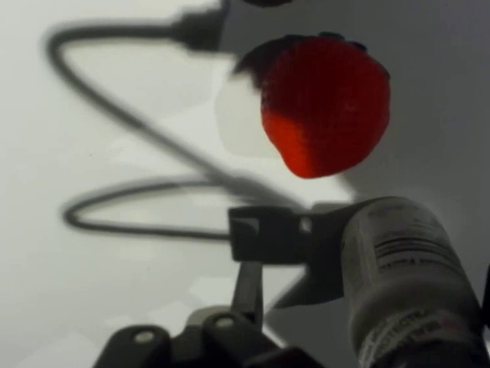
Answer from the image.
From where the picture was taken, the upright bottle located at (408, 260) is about 17.2 cm away.
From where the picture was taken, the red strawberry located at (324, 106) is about 14.3 cm away.
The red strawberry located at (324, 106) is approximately 4.3 cm in width.
